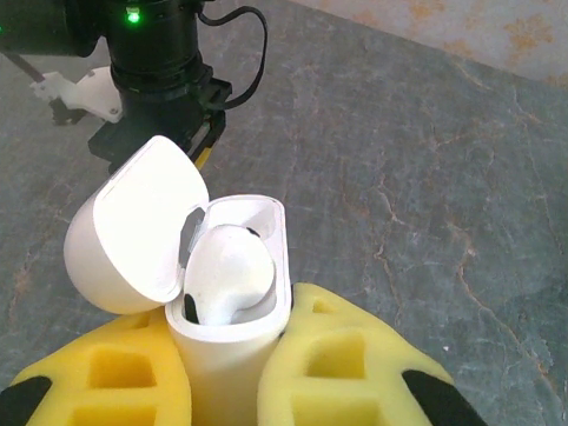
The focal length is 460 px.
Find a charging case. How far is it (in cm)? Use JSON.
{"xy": [224, 358], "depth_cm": 7.0}
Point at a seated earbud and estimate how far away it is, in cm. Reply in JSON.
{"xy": [230, 274], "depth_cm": 7.4}
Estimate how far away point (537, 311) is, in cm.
35.1
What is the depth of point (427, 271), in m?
0.37
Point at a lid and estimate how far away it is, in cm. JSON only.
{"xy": [132, 228], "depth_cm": 7.7}
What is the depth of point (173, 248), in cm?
8.5
